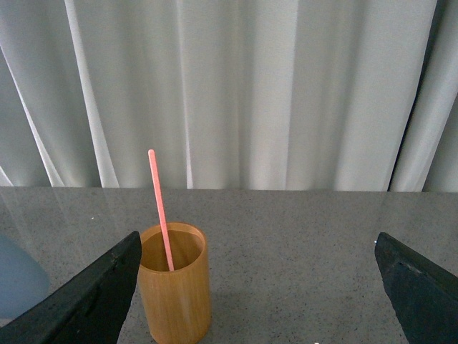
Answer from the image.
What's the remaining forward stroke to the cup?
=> 11.4 centimetres
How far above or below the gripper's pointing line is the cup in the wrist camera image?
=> down 18.4 centimetres
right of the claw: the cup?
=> no
